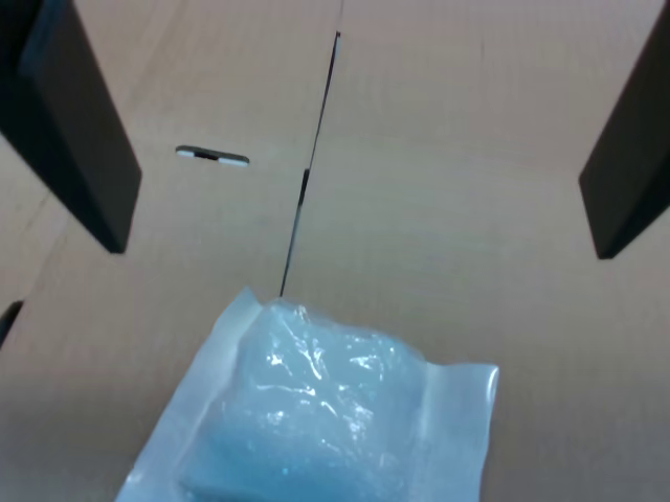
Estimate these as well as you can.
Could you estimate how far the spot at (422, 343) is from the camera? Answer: 20.5 cm
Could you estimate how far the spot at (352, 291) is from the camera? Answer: 21.4 cm
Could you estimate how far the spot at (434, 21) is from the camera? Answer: 33.2 cm
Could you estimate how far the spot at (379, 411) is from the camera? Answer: 15.4 cm
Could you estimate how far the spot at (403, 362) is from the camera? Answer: 16.6 cm
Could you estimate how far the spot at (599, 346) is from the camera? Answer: 21.5 cm
